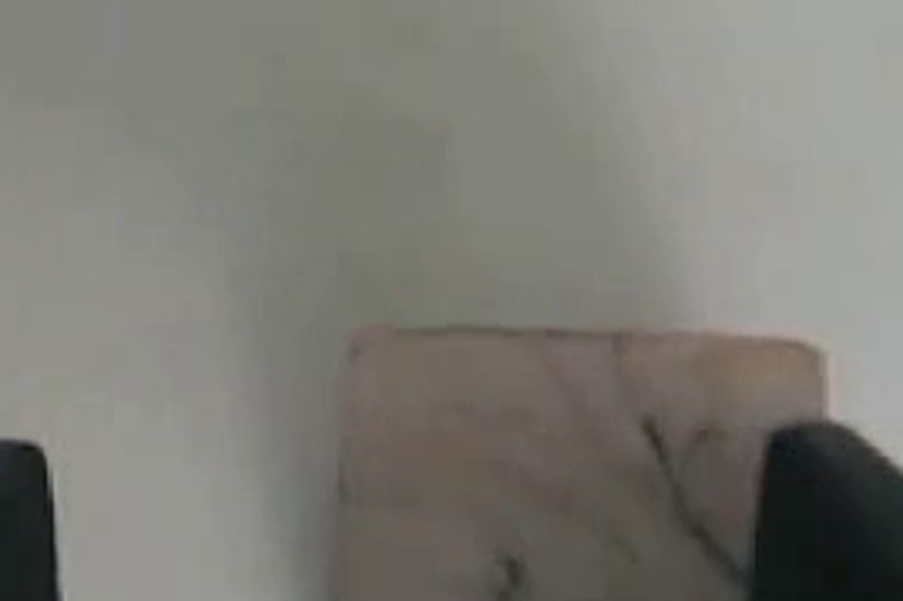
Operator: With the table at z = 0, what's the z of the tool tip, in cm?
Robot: 5.6 cm.
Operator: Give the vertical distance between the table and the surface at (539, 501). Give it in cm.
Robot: 4.1 cm.
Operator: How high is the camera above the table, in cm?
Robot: 17.6 cm.
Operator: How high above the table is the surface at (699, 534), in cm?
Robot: 4.1 cm.
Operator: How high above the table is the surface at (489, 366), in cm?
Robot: 4.0 cm.
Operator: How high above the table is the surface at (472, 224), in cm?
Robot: 0.0 cm.
